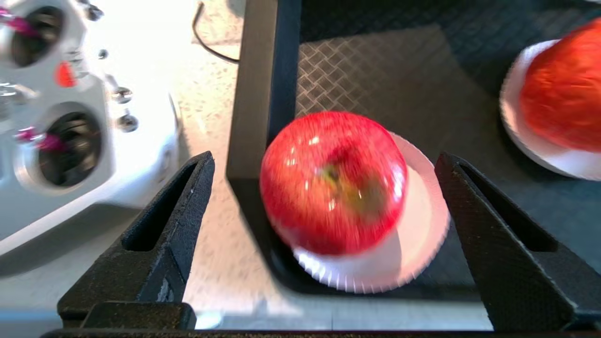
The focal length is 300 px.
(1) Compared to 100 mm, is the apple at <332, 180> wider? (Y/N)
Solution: N
